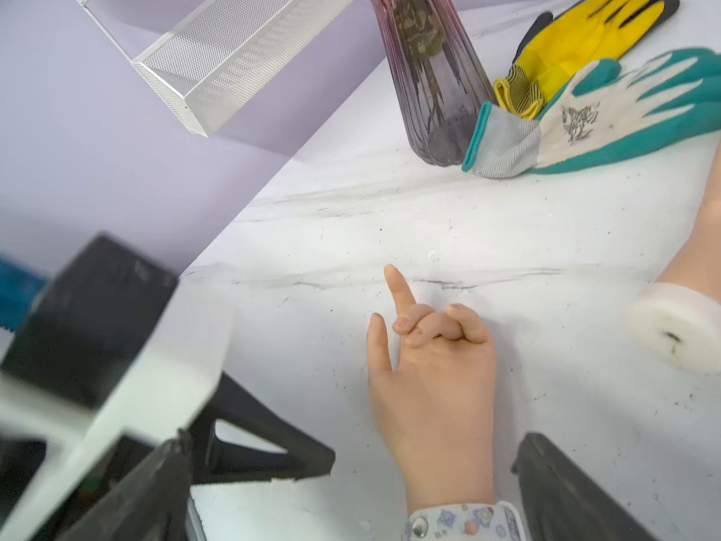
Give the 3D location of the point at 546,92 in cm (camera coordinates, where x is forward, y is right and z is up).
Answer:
(40.6, 19.7, 17.7)

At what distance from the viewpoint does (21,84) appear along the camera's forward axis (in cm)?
43.5

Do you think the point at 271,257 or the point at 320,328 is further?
the point at 271,257

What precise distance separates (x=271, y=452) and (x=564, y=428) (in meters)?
0.175

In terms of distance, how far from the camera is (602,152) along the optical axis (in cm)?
33.0

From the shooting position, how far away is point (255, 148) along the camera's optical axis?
2.084 feet

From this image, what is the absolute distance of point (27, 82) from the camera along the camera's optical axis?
1.436 ft

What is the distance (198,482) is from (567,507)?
179 mm

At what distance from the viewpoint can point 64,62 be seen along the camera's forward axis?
17.76 inches

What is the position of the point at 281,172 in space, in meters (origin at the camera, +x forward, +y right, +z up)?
(0.617, -0.129, 0.150)

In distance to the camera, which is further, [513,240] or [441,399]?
[513,240]

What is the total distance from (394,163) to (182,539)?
430 mm

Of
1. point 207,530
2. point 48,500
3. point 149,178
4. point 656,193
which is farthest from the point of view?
point 149,178

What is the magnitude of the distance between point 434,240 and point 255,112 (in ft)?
1.315

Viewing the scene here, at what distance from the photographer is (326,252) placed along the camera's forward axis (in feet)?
1.472

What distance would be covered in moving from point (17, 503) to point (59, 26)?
521 mm

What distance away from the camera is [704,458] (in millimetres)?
213

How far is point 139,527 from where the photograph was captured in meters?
0.078

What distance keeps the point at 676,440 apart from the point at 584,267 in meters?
0.114

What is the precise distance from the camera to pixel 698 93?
11.91 inches

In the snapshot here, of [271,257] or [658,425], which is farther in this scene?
[271,257]

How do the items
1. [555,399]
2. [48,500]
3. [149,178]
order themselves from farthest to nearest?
[149,178] > [555,399] > [48,500]

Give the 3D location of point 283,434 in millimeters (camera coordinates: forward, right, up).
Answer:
(187, -36, -71)
